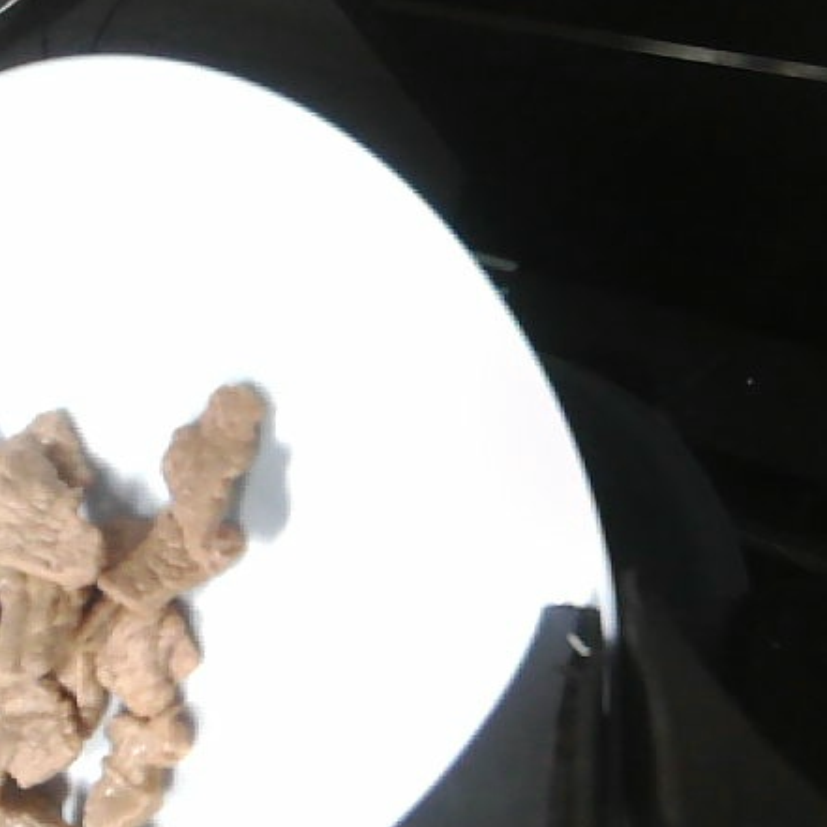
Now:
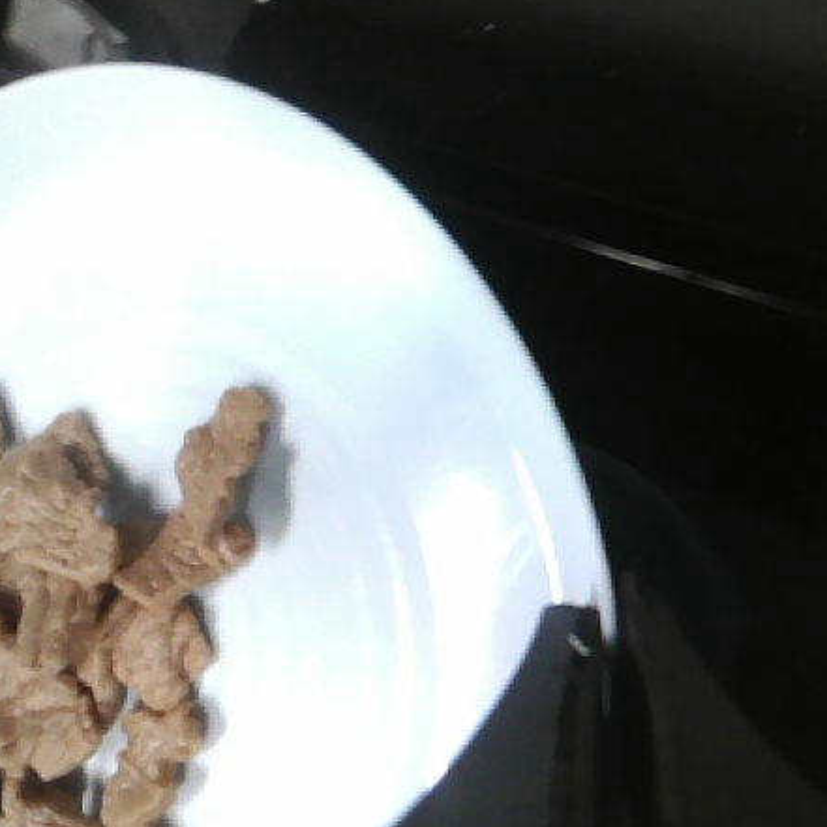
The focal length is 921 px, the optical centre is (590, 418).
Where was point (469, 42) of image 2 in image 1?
out of view
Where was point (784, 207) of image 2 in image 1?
out of view
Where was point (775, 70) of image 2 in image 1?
out of view
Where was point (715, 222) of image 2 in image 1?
out of view
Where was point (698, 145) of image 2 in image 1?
out of view
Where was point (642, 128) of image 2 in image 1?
out of view
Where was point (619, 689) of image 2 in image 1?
on the gripper
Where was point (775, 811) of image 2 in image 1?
on the gripper
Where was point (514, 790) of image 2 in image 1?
on the gripper
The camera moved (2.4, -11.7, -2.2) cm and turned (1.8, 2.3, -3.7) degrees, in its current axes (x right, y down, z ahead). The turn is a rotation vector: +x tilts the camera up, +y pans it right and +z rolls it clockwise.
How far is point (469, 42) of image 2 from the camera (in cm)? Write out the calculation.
Same point in image 1: out of view, so can't triangulate
Depth by eye ~ 28.5 cm
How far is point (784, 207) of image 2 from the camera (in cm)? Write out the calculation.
Same point in image 1: out of view, so can't triangulate
Depth by eye ~ 24.6 cm
